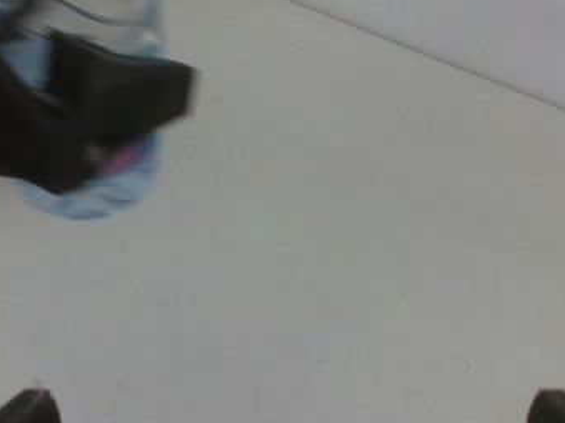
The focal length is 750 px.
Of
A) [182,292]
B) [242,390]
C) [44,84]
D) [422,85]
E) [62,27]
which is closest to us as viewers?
[44,84]

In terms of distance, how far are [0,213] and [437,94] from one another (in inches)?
13.33

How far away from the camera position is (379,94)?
0.59 m

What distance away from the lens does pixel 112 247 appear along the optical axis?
1.710ft

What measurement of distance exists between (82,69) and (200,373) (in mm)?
265

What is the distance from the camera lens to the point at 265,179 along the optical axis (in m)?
0.55

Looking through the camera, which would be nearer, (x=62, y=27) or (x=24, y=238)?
(x=62, y=27)

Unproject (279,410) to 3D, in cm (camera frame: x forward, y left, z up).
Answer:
(45.5, 0.2, -12.2)

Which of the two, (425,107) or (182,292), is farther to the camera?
(425,107)

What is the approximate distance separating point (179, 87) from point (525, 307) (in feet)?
0.97

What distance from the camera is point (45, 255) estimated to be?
1.703 feet

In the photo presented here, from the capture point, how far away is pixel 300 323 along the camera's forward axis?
1.593ft

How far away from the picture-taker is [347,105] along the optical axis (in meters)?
0.58

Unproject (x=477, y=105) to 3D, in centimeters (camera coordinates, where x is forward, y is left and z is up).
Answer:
(58.0, -14.6, 7.9)

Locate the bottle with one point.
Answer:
(117, 172)

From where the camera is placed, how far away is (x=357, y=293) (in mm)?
497

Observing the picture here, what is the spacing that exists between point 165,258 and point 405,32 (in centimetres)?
26.4

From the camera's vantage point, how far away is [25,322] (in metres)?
0.49
